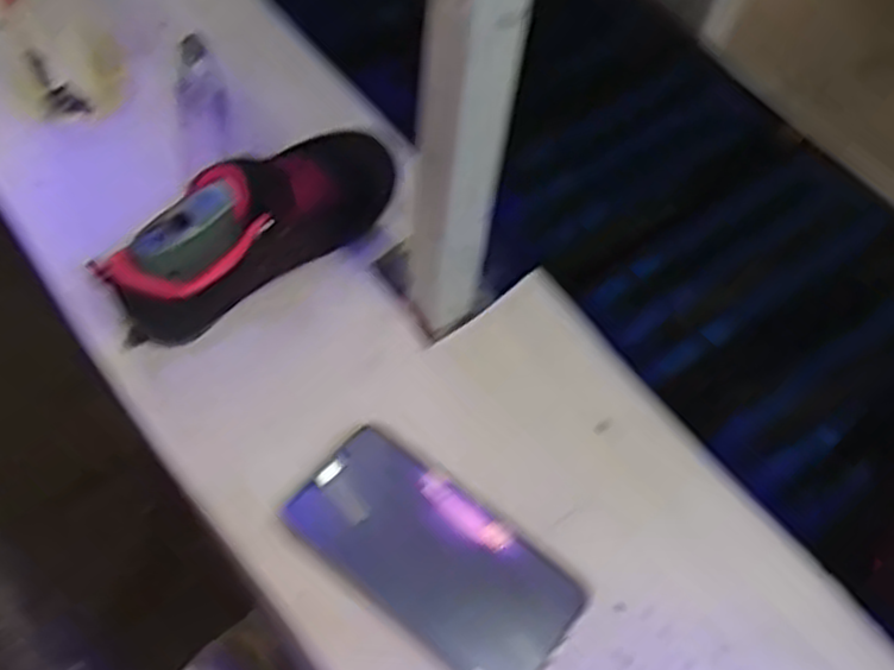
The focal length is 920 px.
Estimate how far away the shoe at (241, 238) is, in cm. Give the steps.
Edges: (120, 303), (382, 145)
Physical span parallel to the image plane ≈ 18.6 cm
Apparent span = √((382 − 120)² + (303 − 145)²) = 306 px
Depth = focal length × physical span ÷ apparent span = 920 × 18.6 ÷ 306 = 55.9 cm
